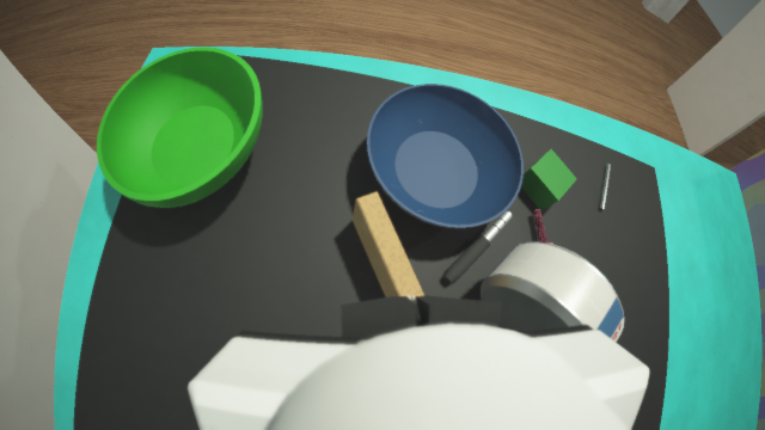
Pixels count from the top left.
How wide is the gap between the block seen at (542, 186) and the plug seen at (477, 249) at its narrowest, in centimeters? 3
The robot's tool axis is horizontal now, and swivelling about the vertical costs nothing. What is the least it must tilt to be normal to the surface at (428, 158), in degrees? 90
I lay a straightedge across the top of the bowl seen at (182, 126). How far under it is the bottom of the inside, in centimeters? 4
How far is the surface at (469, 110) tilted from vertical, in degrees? 32
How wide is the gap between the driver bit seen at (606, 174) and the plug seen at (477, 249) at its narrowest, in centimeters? 10
